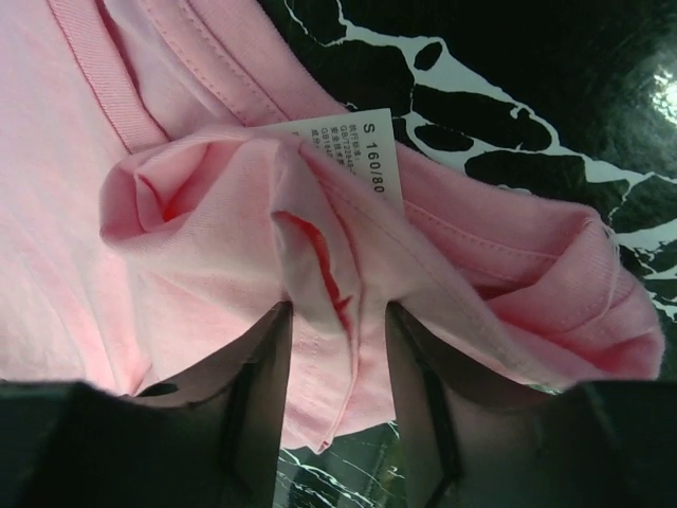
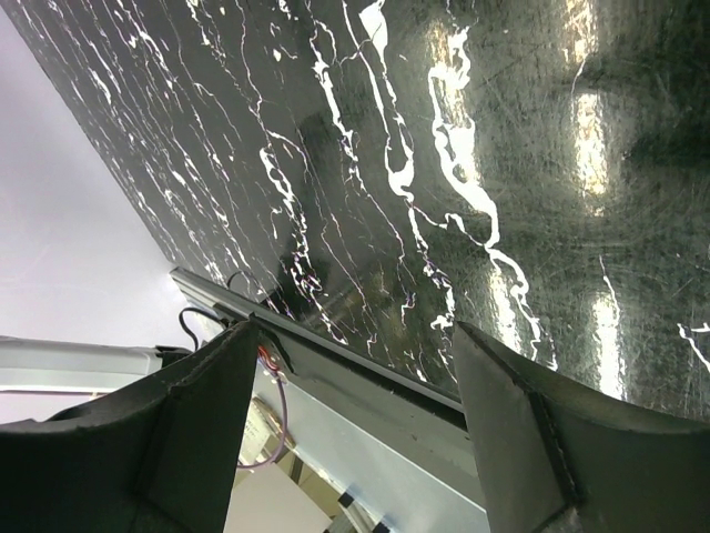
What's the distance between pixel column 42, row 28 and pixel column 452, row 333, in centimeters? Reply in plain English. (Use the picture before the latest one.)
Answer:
About 15.8 cm.
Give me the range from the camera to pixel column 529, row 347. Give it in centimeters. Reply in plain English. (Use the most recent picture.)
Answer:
23.8 cm.
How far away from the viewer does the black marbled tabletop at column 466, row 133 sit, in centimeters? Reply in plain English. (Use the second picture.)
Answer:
Looks like 18.7 cm.
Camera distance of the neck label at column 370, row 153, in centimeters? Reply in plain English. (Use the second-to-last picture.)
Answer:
Roughly 10.9 cm from the viewpoint.
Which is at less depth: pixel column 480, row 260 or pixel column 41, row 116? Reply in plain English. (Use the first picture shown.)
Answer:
It's pixel column 480, row 260.
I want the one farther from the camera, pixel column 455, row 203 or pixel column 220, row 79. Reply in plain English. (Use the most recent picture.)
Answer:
I think pixel column 220, row 79.
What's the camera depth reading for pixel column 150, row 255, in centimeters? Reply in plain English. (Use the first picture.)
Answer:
It's about 13.4 cm away.
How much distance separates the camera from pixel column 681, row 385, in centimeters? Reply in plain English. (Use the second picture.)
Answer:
18.4 cm.
